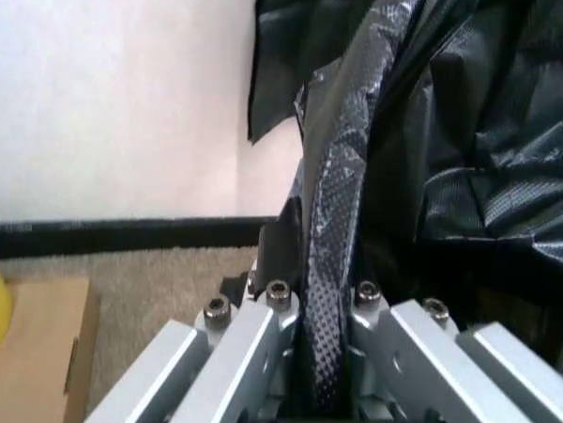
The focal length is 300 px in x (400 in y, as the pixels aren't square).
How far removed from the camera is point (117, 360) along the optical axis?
0.405 metres

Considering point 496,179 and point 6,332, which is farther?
point 6,332

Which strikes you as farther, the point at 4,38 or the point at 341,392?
the point at 4,38

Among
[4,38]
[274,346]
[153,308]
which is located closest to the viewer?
[274,346]

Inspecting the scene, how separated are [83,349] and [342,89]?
1.342 feet

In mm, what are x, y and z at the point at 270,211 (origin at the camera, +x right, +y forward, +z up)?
(-19, 532, -1)

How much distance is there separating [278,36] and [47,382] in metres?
0.372

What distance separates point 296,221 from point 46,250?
0.499m

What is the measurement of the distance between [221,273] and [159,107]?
230 millimetres

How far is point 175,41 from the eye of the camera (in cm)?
34.4

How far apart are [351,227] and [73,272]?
506 mm

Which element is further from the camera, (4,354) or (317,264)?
(4,354)

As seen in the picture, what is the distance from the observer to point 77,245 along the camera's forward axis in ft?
1.535

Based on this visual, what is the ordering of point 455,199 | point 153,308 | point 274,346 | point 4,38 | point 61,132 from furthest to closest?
point 153,308 → point 61,132 → point 4,38 → point 455,199 → point 274,346

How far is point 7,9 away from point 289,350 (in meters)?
0.376

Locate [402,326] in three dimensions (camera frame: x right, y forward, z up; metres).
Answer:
(0.030, 0.075, -0.021)

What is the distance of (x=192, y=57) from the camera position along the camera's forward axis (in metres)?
0.359

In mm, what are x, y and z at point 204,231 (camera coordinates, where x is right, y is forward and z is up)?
(-132, 517, -26)

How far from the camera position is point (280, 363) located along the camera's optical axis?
9.0 centimetres

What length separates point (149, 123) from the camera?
1.279ft

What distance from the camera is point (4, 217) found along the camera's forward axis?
414 mm

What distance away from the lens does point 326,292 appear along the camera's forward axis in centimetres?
9.1

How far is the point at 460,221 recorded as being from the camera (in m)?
0.150
